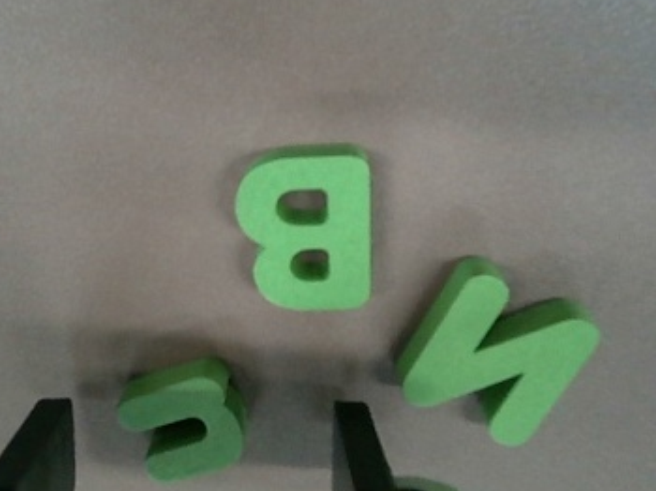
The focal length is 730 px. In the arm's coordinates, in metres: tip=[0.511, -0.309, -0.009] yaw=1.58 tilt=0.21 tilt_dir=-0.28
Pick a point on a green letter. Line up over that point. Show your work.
Green letter: at (312, 265)
Going straight down, the gripper lands at: (200, 462)
Error right in the image ≈ 0.025 m
Error up in the image ≈ 0.051 m
Image right, in the arm's axes = (cos(yaw), sin(yaw)) = (cos(1.58), sin(1.58)) = (-0.009, 1.000)
Image up, in the arm's axes = (-sin(yaw), cos(yaw)) = (-1.000, -0.009)
Move = error right × image right + error up × image up = 0.025 × (-0.009, 1.000) + 0.051 × (-1.000, -0.009) = (-0.051, 0.025) m
Target = tip + move = (0.511, -0.309) + (-0.051, 0.025) = (0.460, -0.284) m
Length of the move = √((-0.051)² + 0.025²) = 0.057 m
Lined up already (within 0.02 m)? 0.057 ≥ 0.02, so no
